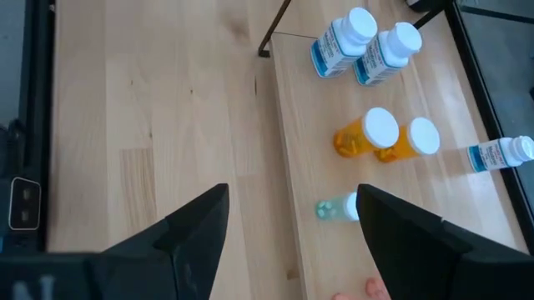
### Which side border of the image, right or left, has more space between it and the round white cap seen at (405,41)?
left

### Where should a robot be, left or right of the round white cap seen at (405,41), to push it away from the side edge of the picture it's nearest?
right

